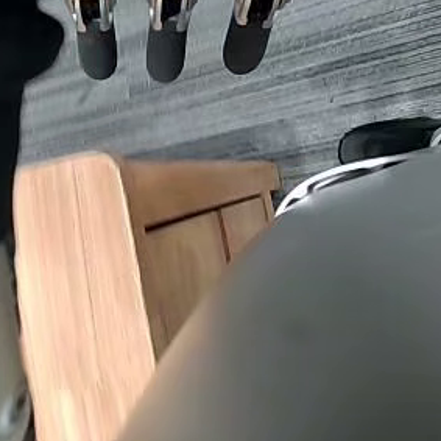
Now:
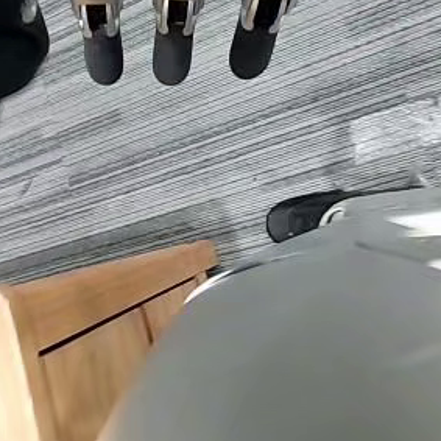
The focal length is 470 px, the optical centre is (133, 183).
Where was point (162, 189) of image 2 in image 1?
[228, 105]
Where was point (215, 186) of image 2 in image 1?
[287, 105]
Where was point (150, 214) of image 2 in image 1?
[213, 131]
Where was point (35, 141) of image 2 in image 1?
hidden
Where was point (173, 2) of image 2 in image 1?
on the gripper
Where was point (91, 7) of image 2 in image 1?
on the gripper
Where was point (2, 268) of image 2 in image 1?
hidden
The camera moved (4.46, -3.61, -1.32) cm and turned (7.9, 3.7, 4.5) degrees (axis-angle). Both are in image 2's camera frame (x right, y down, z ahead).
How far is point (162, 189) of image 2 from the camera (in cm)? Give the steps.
Same point in image 1: (228, 105)
Lens distortion: small
Corrected for the turn = (228, 105) rotated by (-7.9, -3.7, -4.5) degrees = (192, 165)
Shift in x = 192 - 162 = 30 px
Pixels from centre = 192 - 133 = 59 px
Depth = (focal length * move right - pixels from centre * move ahead) / shift = (470 * 4.46 - 59 * (-1.32)) / 30 = (2096.2 - (-77.88)) / 30 = 2174.08 / 30 = 72.5 cm
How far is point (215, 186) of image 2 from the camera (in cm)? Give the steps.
Same point in image 1: (287, 105)
Lens distortion: small
Corrected for the turn = (287, 105) rotated by (-7.9, -3.7, -4.5) degrees = (248, 161)
Shift in x = 248 - 215 = 33 px
Pixels from centre = 248 - 133 = 115 px
Depth = (focal length * move right - pixels from centre * move ahead) / shift = (470 * 4.46 - 115 * (-1.32)) / 33 = (2096.2 - (-151.8)) / 33 = 2248 / 33 = 68.1 cm
